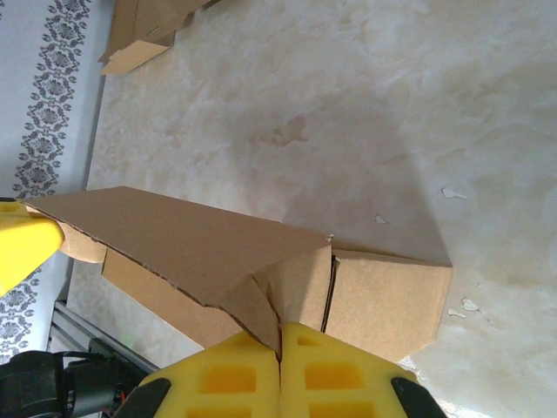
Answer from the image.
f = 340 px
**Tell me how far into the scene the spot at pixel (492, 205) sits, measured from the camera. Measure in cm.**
21.0

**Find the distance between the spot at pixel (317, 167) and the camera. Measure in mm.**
304

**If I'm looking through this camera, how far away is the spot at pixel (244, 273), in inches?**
3.6

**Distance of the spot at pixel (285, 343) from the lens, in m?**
0.078

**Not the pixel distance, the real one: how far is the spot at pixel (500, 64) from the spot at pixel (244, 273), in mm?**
228

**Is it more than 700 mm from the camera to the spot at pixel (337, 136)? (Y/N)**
N

